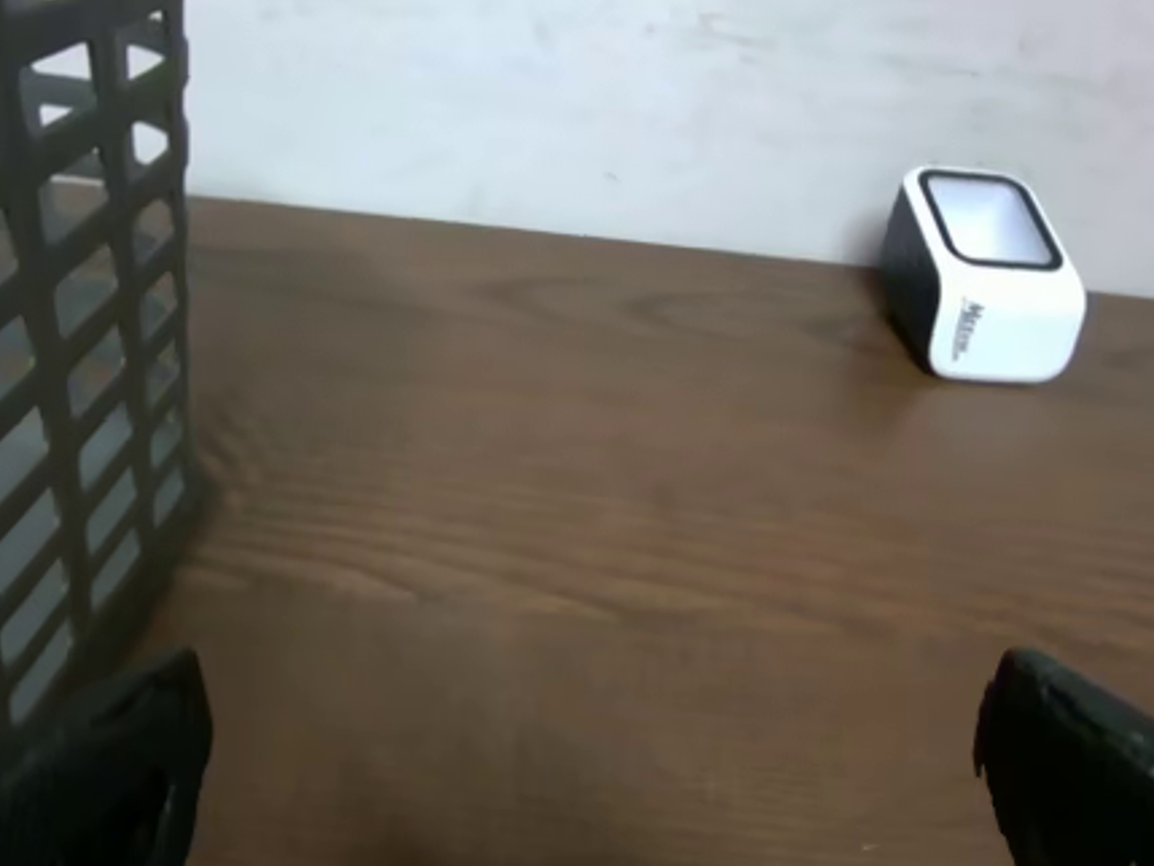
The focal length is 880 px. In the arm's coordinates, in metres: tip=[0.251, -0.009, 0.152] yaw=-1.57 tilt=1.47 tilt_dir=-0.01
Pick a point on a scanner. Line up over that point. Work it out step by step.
Scanner: pixel (985, 275)
Where the gripper would land: below the picture
Offset right in the picture ≈ 0.228 m
Offset up in the picture ≈ 0.372 m
Picture right, in the arm's axes = (cos(yaw), sin(yaw)) = (cos(-1.57), sin(-1.57)) = (0.001, -1.000)
Picture up, in the arm's axes = (-sin(yaw), cos(yaw)) = (1.000, 0.001)
Move = offset right · picture right + offset up · picture up = 0.228 · (0.001, -1.000) + 0.372 · (1.000, 0.001) = (0.372, -0.228) m
Goal = tip + move = (0.251, -0.009) + (0.372, -0.228) = (0.623, -0.237) m
Distance to move = √(0.372² + (-0.228)²) = 0.436 m
Already lined up (within 0.02 m)? 0.436 ≥ 0.02, so no
